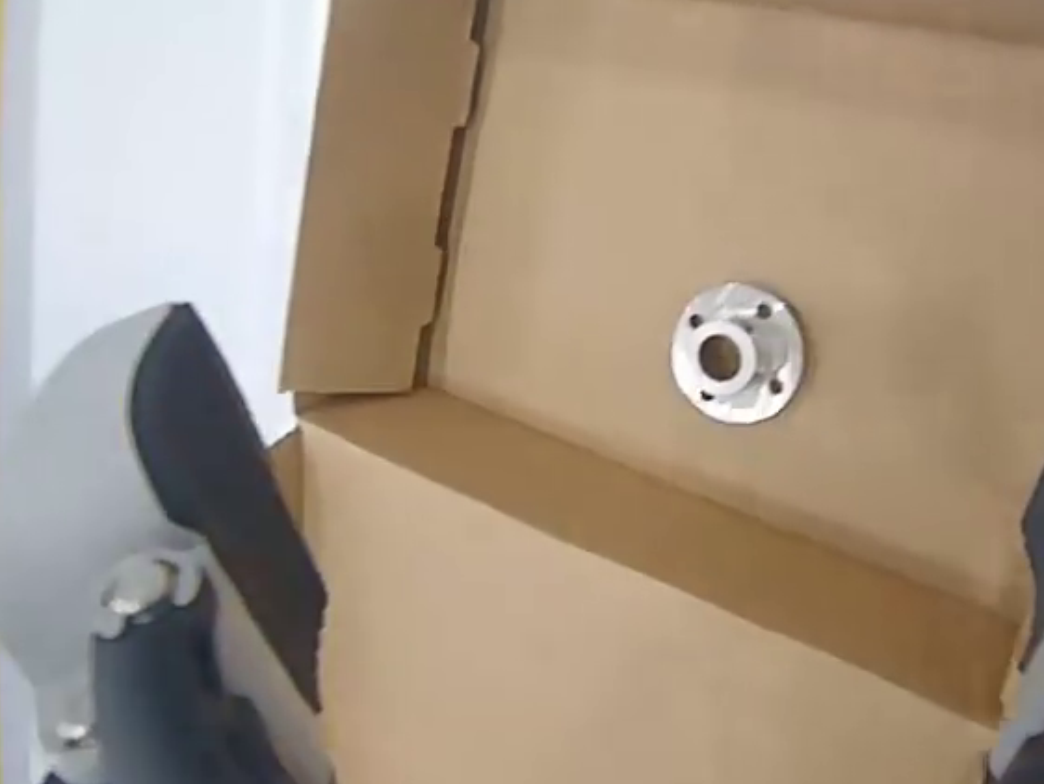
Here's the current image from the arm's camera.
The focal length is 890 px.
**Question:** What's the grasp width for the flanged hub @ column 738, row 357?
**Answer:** 4.9 centimetres or so.

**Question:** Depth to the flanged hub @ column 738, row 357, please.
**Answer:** That's 33.6 centimetres.

